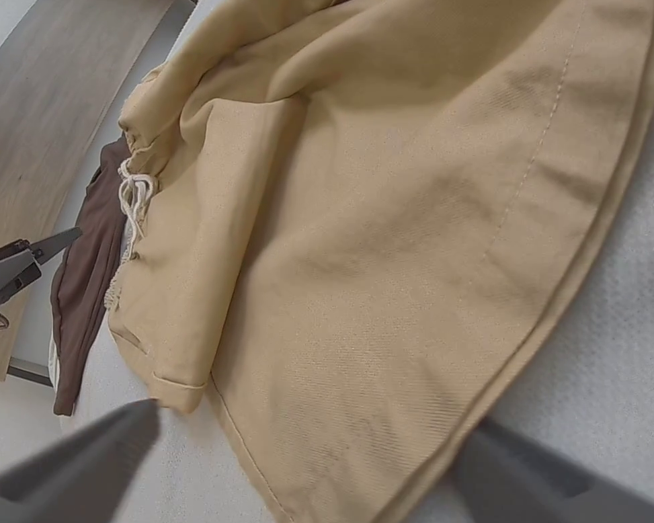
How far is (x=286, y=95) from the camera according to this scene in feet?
0.556

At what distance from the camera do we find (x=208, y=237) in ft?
0.522

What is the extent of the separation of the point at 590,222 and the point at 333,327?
0.274 feet

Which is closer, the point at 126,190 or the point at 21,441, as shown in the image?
the point at 126,190

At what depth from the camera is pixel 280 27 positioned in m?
0.163

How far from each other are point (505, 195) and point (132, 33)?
49.59 inches

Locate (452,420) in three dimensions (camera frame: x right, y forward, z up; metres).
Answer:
(0.032, 0.084, -0.041)

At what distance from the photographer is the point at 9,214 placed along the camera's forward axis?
66.0 centimetres

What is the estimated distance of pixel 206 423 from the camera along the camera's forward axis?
15.9cm

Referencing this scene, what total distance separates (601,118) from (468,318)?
6.2 centimetres

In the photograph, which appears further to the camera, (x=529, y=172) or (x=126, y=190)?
(x=126, y=190)

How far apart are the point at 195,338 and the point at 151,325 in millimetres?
95

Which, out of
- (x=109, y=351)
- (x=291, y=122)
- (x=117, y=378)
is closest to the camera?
(x=291, y=122)

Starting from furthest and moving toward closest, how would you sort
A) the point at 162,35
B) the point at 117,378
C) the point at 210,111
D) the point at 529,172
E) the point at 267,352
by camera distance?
the point at 162,35 → the point at 117,378 → the point at 210,111 → the point at 267,352 → the point at 529,172

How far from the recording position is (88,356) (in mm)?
391

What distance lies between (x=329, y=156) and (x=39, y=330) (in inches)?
38.13

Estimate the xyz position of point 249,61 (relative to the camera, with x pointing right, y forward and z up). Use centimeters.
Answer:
(-4.6, 18.6, 12.0)

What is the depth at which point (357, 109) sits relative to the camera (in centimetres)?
14.2

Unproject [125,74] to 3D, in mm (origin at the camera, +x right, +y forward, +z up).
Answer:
(-617, 869, 572)

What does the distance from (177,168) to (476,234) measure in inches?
11.47

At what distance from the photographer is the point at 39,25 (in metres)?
0.678

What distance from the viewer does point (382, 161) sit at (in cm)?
12.5
